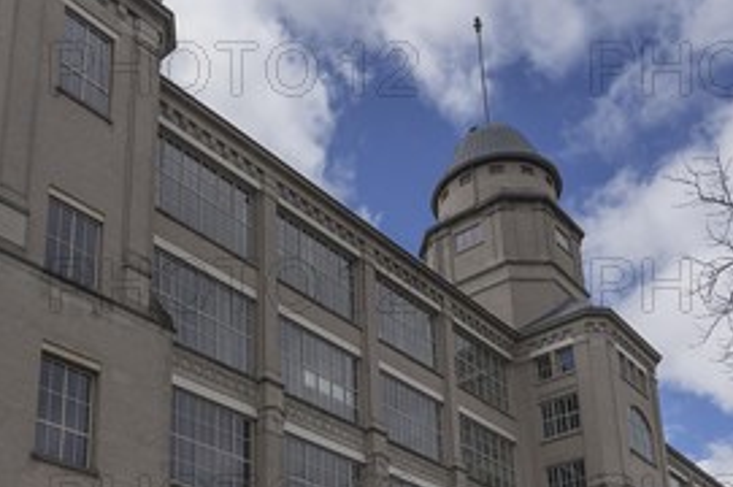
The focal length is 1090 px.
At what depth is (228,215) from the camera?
36471mm

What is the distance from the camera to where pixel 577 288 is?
2288 inches

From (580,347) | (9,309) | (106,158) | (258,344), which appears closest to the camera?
(9,309)

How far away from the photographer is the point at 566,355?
51.3 m

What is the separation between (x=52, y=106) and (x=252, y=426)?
11.5 metres

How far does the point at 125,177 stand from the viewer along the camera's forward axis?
1186 inches

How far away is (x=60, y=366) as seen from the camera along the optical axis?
85.1 feet

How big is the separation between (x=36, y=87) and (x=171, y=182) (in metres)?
6.81

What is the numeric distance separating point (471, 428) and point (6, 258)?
26.5m

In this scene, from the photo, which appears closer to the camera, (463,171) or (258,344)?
(258,344)

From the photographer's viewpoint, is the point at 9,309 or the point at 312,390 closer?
the point at 9,309

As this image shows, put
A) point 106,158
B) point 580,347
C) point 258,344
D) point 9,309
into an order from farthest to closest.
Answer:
1. point 580,347
2. point 258,344
3. point 106,158
4. point 9,309

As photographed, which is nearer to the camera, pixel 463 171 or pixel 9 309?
pixel 9 309

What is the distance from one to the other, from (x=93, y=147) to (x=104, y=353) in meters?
6.00

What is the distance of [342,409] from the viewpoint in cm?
3874

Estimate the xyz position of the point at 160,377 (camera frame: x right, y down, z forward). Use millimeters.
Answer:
(-5405, 3513, 28150)

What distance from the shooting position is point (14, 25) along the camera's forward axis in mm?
28432

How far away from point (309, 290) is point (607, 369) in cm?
1746

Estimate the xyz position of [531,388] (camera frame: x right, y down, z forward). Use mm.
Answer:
(7872, 6942, 51937)

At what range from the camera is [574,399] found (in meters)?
50.2

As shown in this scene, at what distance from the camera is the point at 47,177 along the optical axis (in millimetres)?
27679

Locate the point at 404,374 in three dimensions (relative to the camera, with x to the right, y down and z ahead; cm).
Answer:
(150, 522, 4294)

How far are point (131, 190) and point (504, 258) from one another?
29.2 meters
